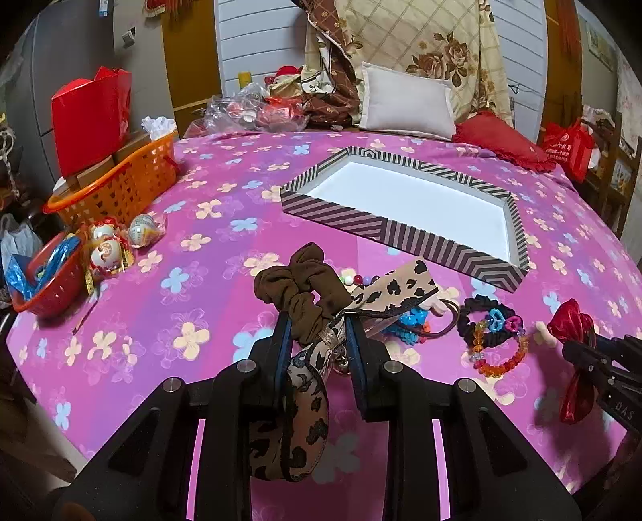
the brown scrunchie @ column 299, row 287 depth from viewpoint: 13 cm
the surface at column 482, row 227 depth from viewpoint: 31 cm
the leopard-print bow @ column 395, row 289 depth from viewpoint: 12 cm
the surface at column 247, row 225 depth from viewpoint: 33 cm
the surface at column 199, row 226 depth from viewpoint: 33 cm
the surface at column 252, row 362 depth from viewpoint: 7 cm
